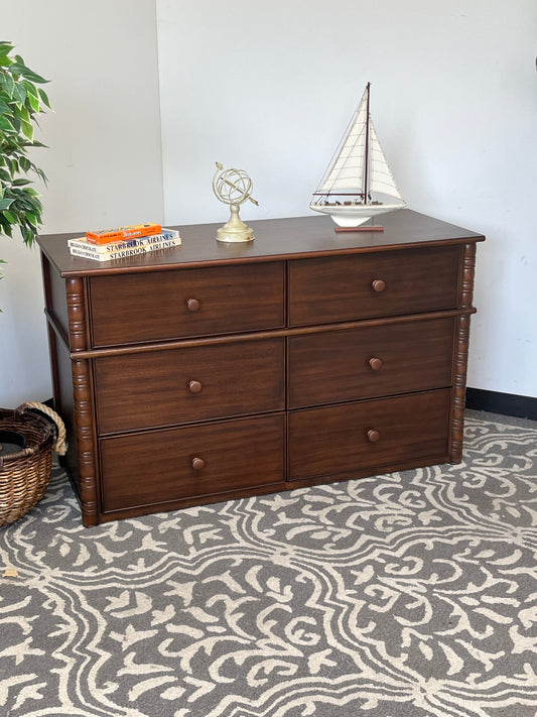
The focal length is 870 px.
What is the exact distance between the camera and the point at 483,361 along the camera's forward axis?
3150 millimetres

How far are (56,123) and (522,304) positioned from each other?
170cm

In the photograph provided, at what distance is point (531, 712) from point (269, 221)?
1.65 m

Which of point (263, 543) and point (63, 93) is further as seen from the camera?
point (63, 93)

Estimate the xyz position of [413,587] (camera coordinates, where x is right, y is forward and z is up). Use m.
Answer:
(0.35, 2.11, -0.56)

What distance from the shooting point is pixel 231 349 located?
2.39 meters

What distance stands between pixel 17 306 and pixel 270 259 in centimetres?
98

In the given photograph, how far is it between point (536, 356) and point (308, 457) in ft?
3.33

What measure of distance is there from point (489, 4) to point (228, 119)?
38.3 inches

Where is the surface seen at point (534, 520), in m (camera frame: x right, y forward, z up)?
(0.74, 2.41, -0.45)

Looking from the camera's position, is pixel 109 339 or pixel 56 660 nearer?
pixel 56 660

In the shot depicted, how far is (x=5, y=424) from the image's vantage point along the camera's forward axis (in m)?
2.51

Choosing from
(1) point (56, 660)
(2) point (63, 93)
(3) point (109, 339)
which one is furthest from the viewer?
(2) point (63, 93)

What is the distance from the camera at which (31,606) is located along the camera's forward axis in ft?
6.65

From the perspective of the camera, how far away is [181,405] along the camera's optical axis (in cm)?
238

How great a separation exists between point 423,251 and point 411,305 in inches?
6.4

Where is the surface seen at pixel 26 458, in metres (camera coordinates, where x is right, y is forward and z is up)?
(-0.64, 2.31, -0.27)

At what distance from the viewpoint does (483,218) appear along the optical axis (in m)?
3.02

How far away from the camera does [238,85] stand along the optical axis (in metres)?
3.12

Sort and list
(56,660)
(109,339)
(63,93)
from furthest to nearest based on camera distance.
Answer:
(63,93), (109,339), (56,660)

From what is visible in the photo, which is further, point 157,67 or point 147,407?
point 157,67

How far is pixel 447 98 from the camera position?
2.94 meters

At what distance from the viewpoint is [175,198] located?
10.8ft
